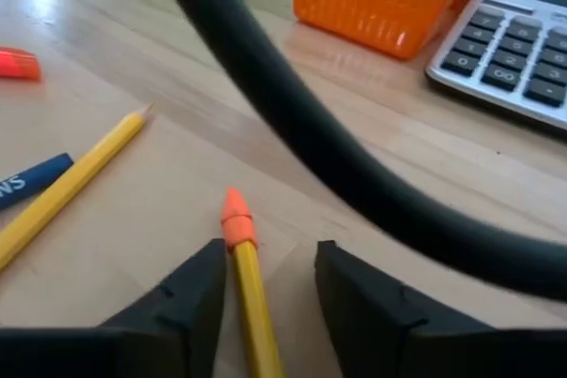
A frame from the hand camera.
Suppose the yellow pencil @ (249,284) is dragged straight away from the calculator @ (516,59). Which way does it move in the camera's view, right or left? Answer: Left
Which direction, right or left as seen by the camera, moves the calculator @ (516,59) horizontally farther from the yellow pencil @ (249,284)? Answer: Right
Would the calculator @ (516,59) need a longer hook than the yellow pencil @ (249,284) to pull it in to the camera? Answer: Yes
